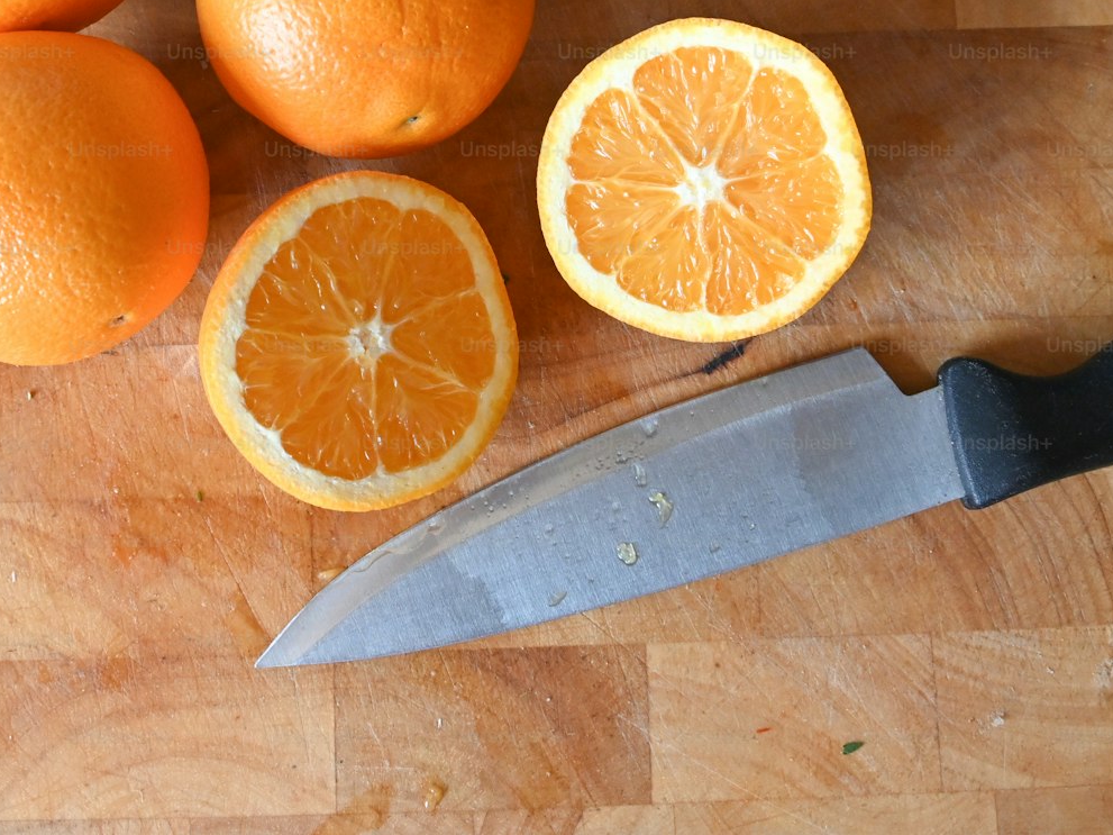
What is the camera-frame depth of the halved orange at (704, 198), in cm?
72.7
